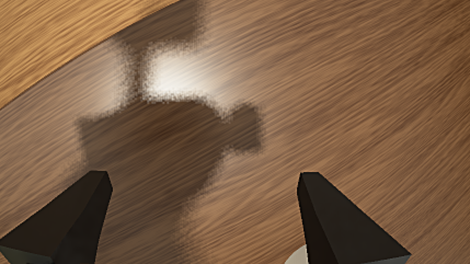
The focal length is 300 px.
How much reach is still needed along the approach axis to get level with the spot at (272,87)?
4.6 inches.
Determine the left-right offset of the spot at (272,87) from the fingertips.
1.7 inches to the right.
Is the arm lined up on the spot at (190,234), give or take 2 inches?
Nope.
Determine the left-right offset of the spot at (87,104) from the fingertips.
3.5 inches to the left.
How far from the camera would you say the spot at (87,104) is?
7.7 inches.
